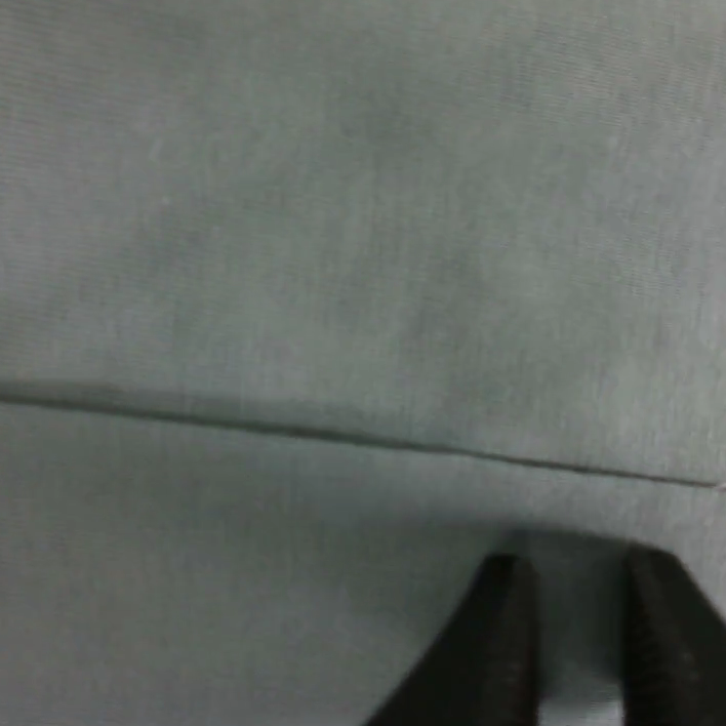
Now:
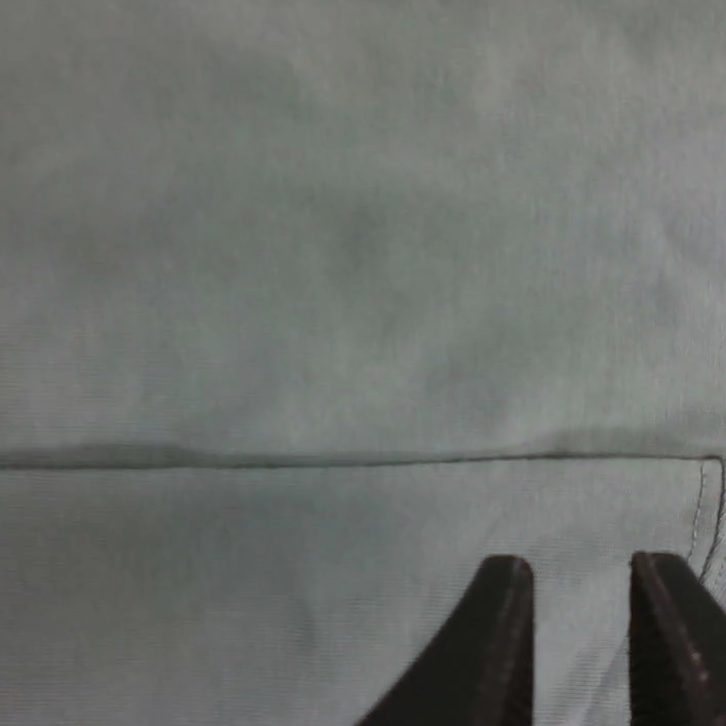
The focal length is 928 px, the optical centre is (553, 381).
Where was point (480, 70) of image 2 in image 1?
out of view
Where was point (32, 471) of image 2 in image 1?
[226, 414]
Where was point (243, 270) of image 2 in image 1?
[605, 162]
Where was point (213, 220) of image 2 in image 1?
[579, 76]
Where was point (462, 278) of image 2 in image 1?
out of view
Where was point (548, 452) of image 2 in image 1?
out of view
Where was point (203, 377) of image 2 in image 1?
[508, 316]
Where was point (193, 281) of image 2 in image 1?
[525, 167]
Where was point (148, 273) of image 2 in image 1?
[460, 142]
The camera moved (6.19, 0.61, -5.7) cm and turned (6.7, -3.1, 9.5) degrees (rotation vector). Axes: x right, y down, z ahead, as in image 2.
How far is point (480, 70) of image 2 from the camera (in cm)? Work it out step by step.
Same point in image 1: out of view, so can't triangulate
Depth ≈ 15.9 cm
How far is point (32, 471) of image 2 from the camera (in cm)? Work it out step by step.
Same point in image 1: (226, 414)
Lens distortion: small
Without the rotation = (226, 414) rotated by (-6.7, 3.1, -9.5) degrees = (296, 571)
Shift in x = 296 - 32 = 264 px
Pixels from centre = 296 - 553 = -257 px
Depth = (focal length · move right - pixels from centre · move ahead) / shift = (928 · 6.19 - (-257) · (-5.7)) / 264 = (5744.32 - 1464.9) / 264 = 4279.42 / 264 = 16.2 cm
